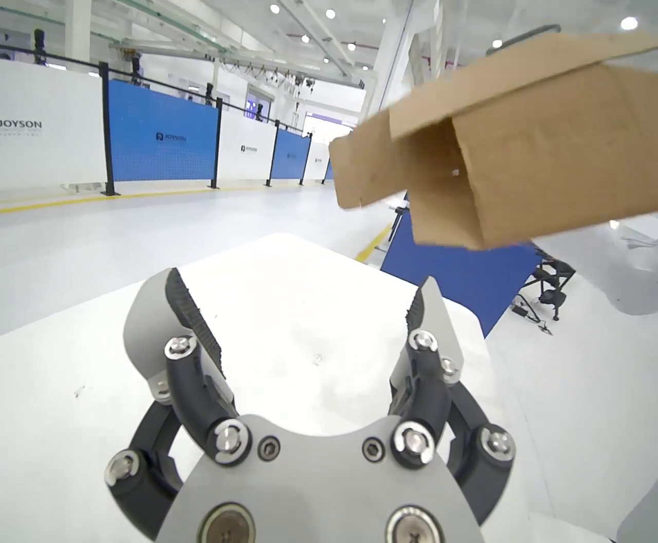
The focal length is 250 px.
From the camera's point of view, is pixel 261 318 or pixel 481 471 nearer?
pixel 481 471

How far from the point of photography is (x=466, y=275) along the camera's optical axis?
1136 mm

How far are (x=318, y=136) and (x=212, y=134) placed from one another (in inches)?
137.39

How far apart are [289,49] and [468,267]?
7.258 metres

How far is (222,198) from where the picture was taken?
10.573ft

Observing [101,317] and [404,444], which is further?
[101,317]

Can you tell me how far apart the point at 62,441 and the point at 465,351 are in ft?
1.857

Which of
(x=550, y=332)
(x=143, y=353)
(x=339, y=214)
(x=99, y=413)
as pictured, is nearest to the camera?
(x=143, y=353)

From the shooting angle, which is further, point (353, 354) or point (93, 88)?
point (93, 88)

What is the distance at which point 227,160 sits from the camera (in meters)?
3.531

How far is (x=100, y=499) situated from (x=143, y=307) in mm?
202

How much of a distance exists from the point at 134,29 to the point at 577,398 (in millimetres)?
8074

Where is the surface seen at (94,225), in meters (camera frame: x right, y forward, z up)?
(-1.727, 1.792, 0.402)

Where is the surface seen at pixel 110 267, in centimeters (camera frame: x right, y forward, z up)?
(-127.4, 144.0, 6.3)

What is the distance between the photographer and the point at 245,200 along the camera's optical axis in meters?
3.439

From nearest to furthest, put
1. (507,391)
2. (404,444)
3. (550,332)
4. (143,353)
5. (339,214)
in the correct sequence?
(404,444), (143,353), (507,391), (550,332), (339,214)

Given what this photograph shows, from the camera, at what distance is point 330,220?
370.3 cm

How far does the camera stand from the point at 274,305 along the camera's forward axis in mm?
434

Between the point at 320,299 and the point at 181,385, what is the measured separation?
16.63 inches

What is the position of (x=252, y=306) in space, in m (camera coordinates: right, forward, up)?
(-0.114, 0.415, -0.048)

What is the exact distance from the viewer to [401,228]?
3.806ft

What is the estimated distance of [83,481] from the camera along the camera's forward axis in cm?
16.8

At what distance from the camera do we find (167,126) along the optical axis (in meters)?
2.483
